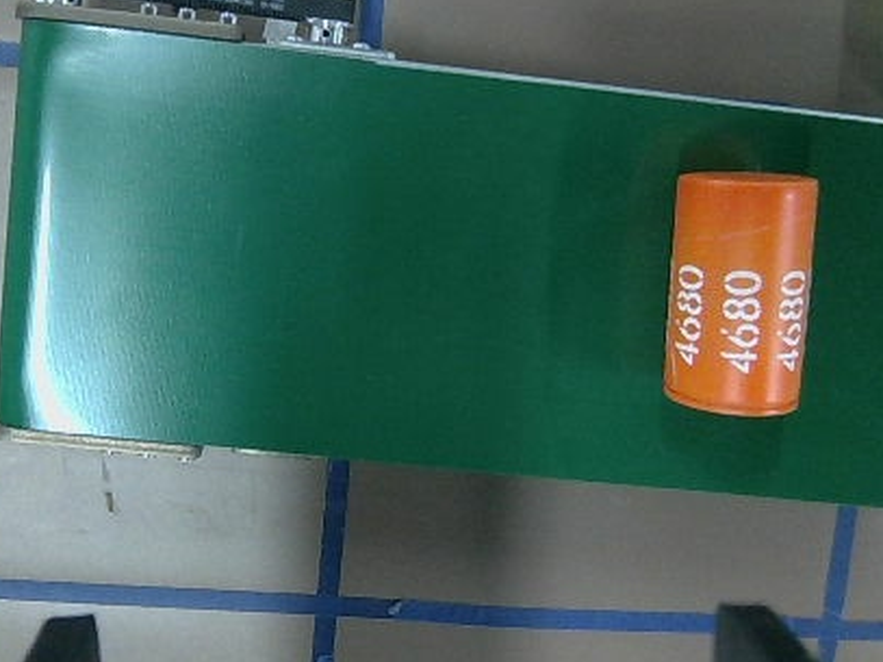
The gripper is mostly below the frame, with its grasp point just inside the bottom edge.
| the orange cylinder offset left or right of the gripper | right 5.0 inches |
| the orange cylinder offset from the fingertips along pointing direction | 7.2 inches |
